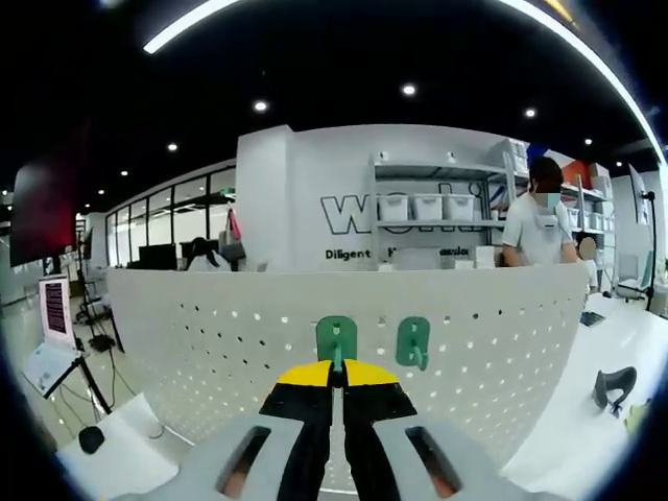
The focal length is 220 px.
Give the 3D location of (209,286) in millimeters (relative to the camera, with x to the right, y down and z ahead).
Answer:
(-122, 27, 183)

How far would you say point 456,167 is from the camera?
6.067 ft

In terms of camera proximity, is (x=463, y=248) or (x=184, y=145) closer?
(x=463, y=248)

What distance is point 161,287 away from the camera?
0.198 meters

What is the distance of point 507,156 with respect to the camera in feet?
5.394

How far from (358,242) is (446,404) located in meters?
2.456

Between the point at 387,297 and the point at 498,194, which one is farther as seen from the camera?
the point at 498,194

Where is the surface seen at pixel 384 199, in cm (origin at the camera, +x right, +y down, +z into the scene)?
(43.6, -54.4, 197.9)

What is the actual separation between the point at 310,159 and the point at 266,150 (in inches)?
22.29

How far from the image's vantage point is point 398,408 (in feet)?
0.205

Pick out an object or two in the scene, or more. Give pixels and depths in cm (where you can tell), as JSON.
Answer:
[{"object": "green plastic hook", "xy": [336, 339]}, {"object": "white perforated pegboard", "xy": [210, 344], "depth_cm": 19.3}]

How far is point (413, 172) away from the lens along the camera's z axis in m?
2.121

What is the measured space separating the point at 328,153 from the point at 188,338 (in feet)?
8.940

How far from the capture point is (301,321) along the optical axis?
0.561 feet

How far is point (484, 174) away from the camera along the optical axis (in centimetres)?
197.4

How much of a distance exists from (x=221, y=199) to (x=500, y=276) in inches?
153.85

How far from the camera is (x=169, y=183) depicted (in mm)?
3434

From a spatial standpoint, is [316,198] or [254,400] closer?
[254,400]
